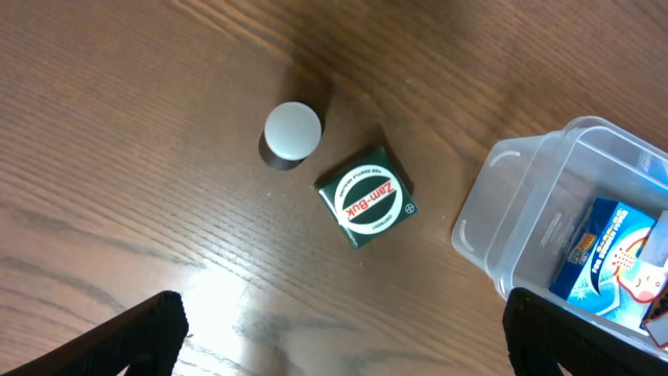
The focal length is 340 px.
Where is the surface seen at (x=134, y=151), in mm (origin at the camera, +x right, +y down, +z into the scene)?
(-162, -30, 270)

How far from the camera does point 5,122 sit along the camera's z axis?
255mm

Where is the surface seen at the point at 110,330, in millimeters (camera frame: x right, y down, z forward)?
(-46, 29, 69)

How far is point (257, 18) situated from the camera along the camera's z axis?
271 mm

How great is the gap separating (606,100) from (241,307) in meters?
0.391

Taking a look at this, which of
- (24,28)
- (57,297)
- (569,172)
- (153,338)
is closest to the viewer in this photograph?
(153,338)

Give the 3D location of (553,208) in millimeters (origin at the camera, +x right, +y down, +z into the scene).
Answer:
(209, 19, 324)

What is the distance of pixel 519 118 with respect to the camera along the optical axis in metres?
0.311

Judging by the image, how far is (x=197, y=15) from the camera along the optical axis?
0.868 feet

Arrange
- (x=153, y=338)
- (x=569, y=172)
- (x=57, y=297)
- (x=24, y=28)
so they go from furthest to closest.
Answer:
1. (x=569, y=172)
2. (x=57, y=297)
3. (x=24, y=28)
4. (x=153, y=338)

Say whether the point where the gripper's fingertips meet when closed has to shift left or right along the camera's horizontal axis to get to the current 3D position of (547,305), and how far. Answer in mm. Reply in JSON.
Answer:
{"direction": "right", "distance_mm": 50}

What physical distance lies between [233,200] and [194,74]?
10.5 centimetres

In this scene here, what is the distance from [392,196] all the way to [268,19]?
0.574 ft

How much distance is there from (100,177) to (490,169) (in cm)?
32.2

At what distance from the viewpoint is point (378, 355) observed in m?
0.320

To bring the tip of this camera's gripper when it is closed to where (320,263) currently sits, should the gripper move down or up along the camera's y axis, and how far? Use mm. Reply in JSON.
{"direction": "down", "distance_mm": 33}

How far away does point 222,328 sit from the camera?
29.7 centimetres

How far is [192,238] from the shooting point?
0.284 metres

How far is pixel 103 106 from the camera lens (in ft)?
0.862

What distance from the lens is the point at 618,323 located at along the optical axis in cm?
31.4

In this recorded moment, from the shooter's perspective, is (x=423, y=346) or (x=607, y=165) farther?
(x=423, y=346)

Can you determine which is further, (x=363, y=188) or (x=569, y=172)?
(x=569, y=172)

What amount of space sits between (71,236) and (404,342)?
303mm

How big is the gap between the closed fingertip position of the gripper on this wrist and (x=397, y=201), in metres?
0.191

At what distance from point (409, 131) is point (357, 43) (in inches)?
3.40

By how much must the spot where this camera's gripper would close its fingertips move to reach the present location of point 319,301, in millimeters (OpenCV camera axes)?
(-14, 68, 210)
